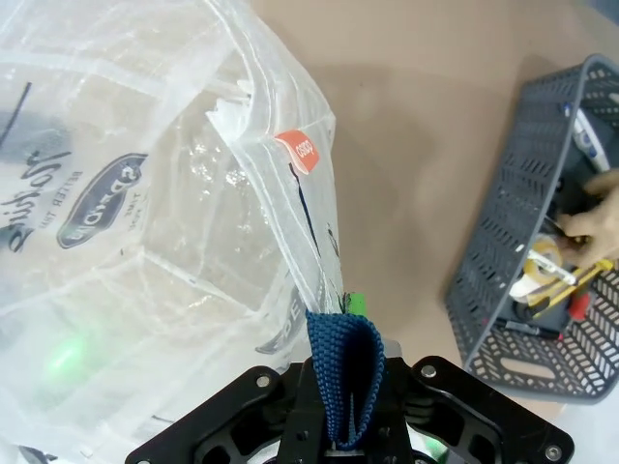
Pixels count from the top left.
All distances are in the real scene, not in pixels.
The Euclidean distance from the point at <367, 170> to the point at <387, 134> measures 4.2 centimetres.
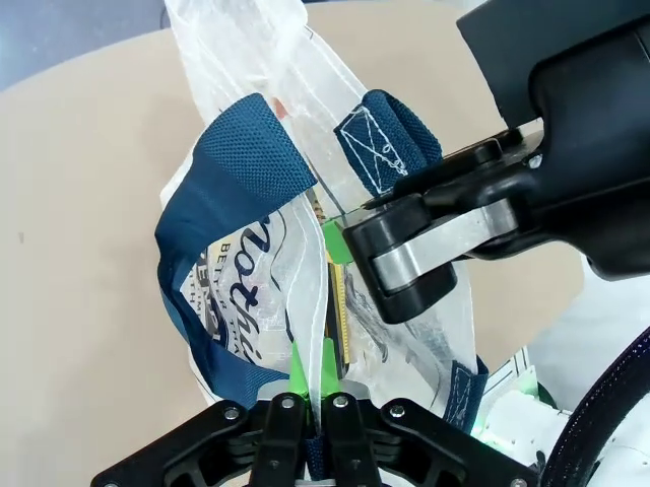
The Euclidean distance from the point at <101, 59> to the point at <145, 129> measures 11.6 centimetres.
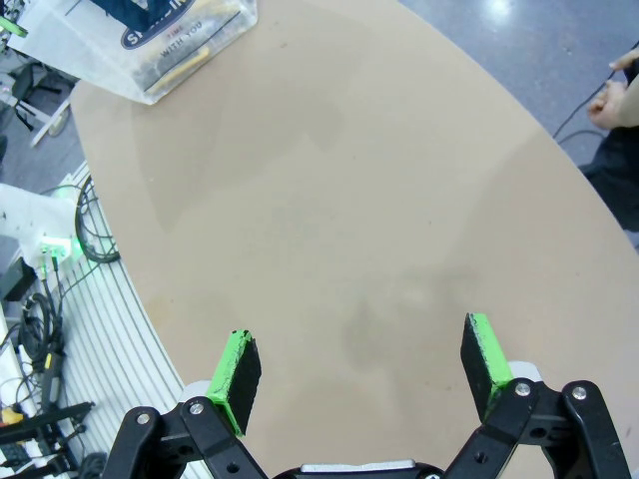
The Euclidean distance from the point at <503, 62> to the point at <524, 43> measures 20.2 centimetres.
